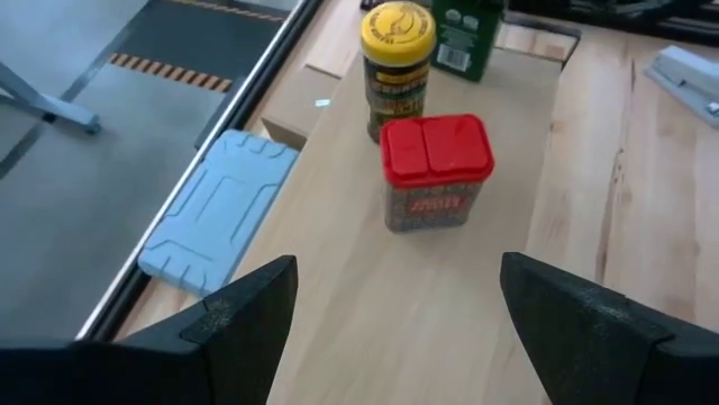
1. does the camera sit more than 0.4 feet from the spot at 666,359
no
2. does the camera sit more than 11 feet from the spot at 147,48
no
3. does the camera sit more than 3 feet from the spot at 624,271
no
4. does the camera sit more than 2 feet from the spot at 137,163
yes
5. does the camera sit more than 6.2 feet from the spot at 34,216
no
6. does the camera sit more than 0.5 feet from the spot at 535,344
no
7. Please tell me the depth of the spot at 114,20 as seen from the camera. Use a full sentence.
From where the picture was taken, the spot at 114,20 is about 6 feet away.
